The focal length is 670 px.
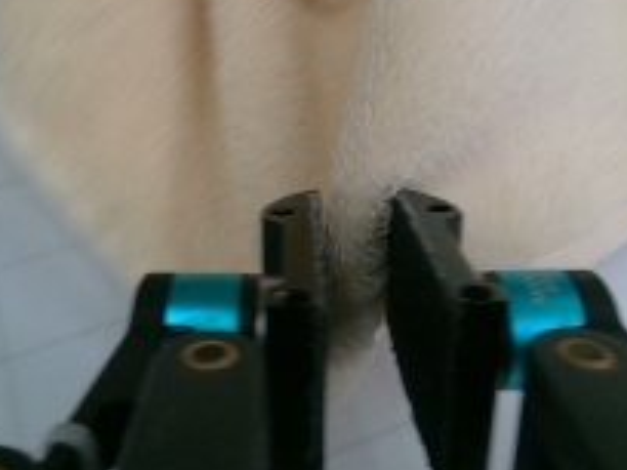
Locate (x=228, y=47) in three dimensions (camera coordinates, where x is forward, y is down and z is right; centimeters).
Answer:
(13.7, -3.9, -1.8)

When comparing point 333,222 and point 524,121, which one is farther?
point 524,121

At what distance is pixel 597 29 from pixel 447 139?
5.4 cm

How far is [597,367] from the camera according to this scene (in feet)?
0.221

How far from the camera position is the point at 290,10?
0.142 m

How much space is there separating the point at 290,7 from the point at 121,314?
0.241 feet

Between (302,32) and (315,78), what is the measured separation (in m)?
0.012

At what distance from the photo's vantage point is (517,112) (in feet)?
0.437

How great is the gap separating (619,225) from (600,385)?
0.086m

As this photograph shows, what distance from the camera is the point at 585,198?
13.9 centimetres

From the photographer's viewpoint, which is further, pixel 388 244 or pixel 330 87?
pixel 330 87

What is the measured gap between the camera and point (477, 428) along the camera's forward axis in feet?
0.261

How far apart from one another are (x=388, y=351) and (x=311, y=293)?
4.9 centimetres

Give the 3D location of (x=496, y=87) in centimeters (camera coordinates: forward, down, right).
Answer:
(12.8, -2.8, 3.5)

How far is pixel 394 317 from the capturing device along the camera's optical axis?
10.3cm

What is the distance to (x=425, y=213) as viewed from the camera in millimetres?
97

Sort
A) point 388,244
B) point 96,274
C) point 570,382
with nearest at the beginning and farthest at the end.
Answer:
point 570,382 < point 388,244 < point 96,274

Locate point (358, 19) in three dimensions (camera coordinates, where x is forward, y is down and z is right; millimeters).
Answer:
(142, -46, 9)

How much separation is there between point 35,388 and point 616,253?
0.392 ft

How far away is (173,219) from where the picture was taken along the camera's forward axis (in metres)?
0.128

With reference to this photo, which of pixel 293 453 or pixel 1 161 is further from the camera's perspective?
pixel 1 161

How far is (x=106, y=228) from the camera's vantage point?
0.430ft

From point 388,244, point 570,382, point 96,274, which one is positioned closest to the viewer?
point 570,382
